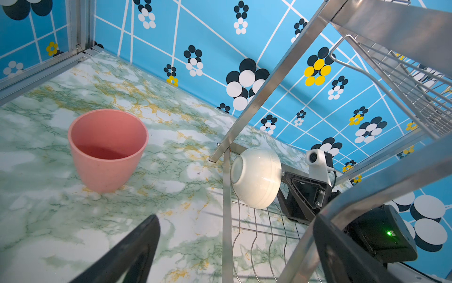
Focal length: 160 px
### How would the fingertips need to move, in inches along the camera axes x forward, y right, z up, to reach the pink cup? Give x, y, z.
(5.5, -7.4, 1.9)

